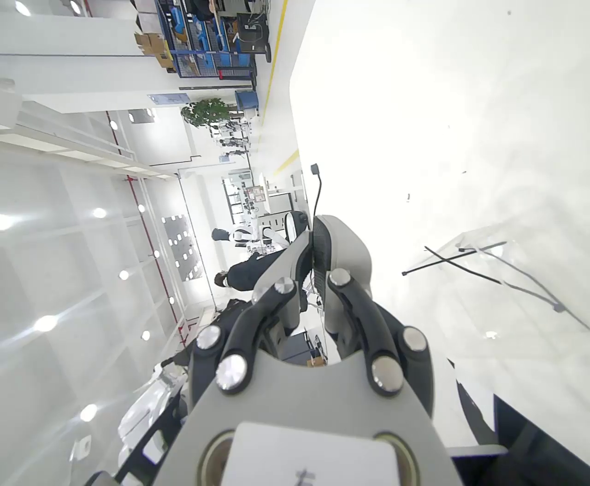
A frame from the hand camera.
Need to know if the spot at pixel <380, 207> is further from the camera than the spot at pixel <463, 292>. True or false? true
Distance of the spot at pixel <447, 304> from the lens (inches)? about 9.6 inches
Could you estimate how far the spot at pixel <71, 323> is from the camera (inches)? about 140.1 inches
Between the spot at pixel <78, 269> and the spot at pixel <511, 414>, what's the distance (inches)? about 236.8 inches
